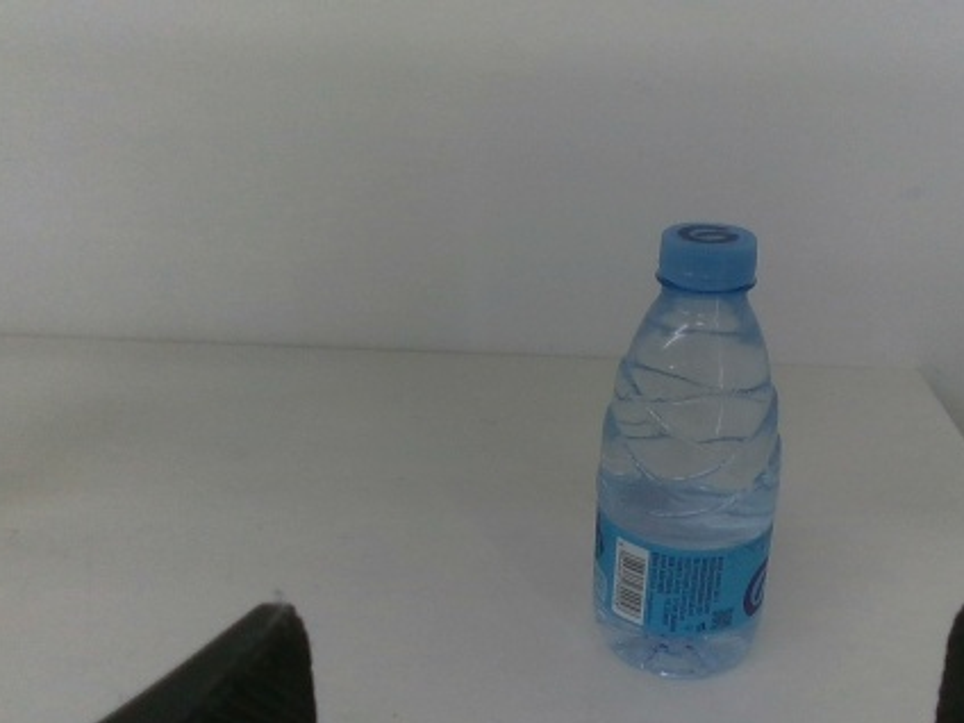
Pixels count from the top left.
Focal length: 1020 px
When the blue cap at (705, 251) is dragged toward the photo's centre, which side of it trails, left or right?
right
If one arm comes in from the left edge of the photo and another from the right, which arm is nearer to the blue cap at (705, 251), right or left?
right
